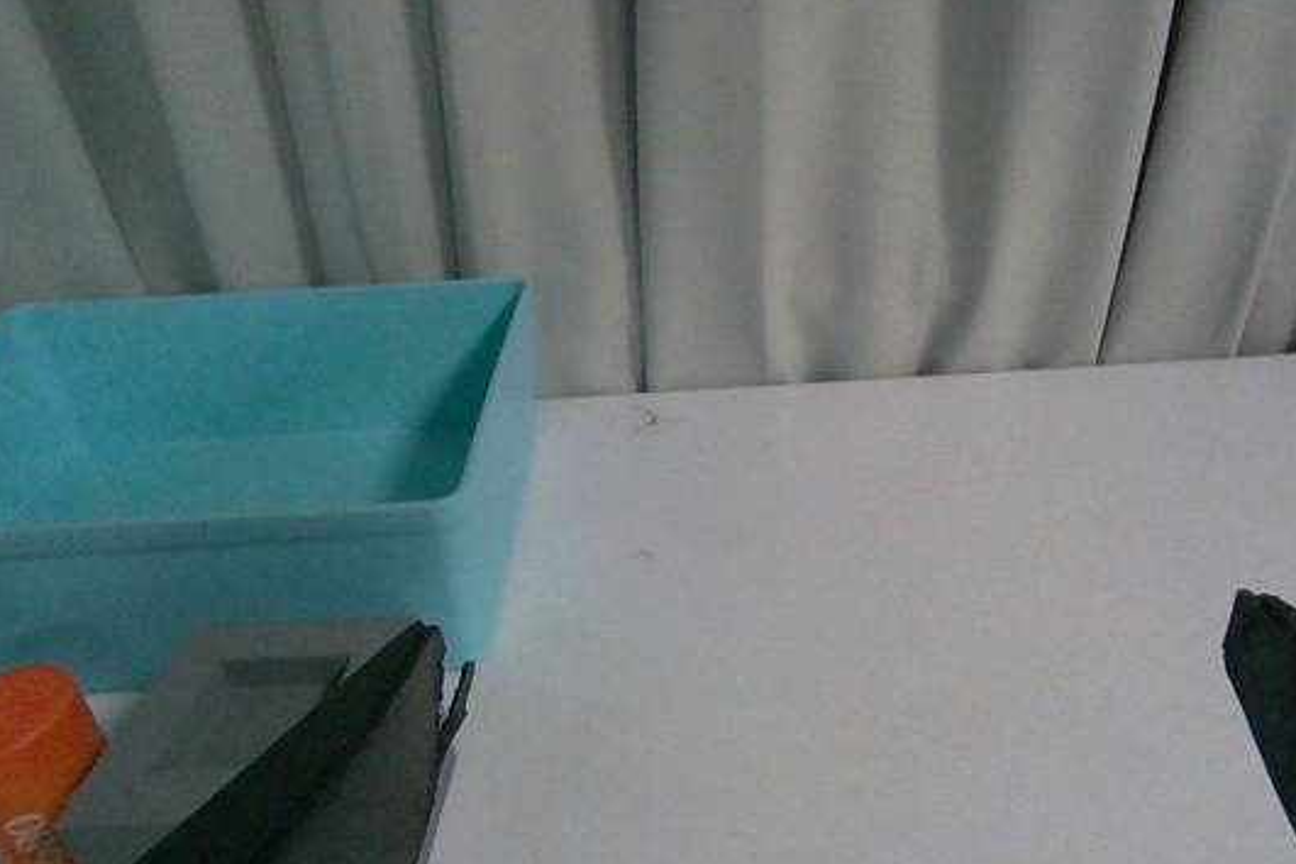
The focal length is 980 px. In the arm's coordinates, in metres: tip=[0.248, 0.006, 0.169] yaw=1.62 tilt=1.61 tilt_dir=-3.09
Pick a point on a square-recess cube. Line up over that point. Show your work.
Square-recess cube: pixel (218, 718)
Spot straight below the gripper: below the picture
Gap right in the picture ≈ -0.196 m
Gap up in the picture ≈ 0.179 m
Picture right, in the arm's axes = (cos(yaw), sin(yaw)) = (cos(1.62), sin(1.62)) = (-0.049, 0.999)
Picture up, in the arm's axes = (-sin(yaw), cos(yaw)) = (-0.999, -0.049)
Move = gap right × picture right + gap up × picture up = -0.196 × (-0.049, 0.999) + 0.179 × (-0.999, -0.049) = (-0.169, -0.205) m
Goal = tip + move = (0.248, 0.006) + (-0.169, -0.205) = (0.079, -0.199) m
Length of the move = √((-0.169)² + (-0.205)²) = 0.266 m
Lined up already (within 0.02 m)? 0.266 ≥ 0.02, so no
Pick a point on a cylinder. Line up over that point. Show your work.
Cylinder: pixel (15, 777)
Spot straight below the gripper: below the picture
Gap right in the picture ≈ -0.256 m
Gap up in the picture ≈ 0.154 m
Picture right, in the arm's axes = (cos(yaw), sin(yaw)) = (cos(1.62), sin(1.62)) = (-0.049, 0.999)
Picture up, in the arm's axes = (-sin(yaw), cos(yaw)) = (-0.999, -0.049)
Move = gap right × picture right + gap up × picture up = -0.256 × (-0.049, 0.999) + 0.154 × (-0.999, -0.049) = (-0.141, -0.263) m
Goal = tip + move = (0.248, 0.006) + (-0.141, -0.263) = (0.107, -0.257) m
Length of the move = √((-0.141)² + (-0.263)²) = 0.298 m
Lined up already (within 0.02 m)? 0.298 ≥ 0.02, so no
